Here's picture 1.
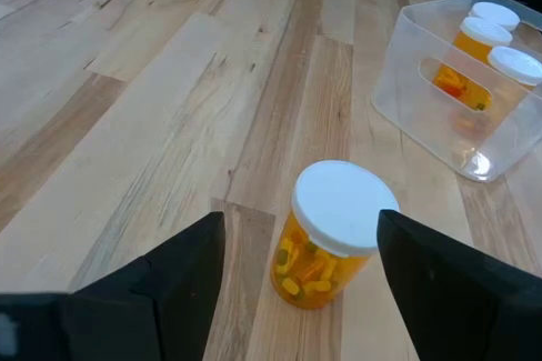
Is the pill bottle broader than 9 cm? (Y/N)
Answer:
N.
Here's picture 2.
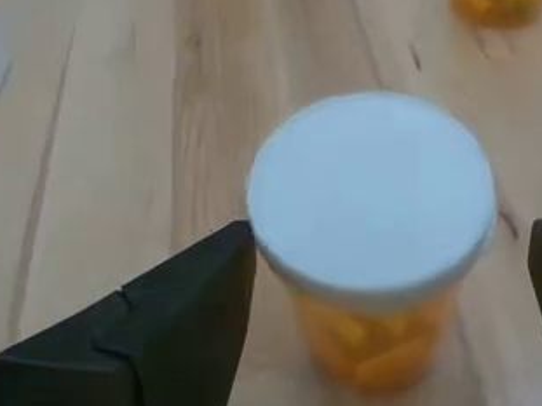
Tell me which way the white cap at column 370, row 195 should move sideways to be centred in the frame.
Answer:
Left.
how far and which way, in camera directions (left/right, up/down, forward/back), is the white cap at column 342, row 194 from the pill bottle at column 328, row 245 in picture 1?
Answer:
Right 0.8 cm / up 1.9 cm / forward 1.3 cm.
